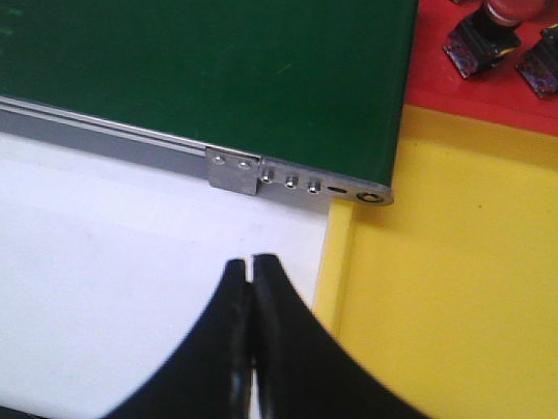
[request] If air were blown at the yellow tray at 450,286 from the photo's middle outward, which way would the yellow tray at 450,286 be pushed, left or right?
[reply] right
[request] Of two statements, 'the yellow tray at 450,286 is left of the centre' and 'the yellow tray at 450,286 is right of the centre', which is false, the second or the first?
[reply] the first
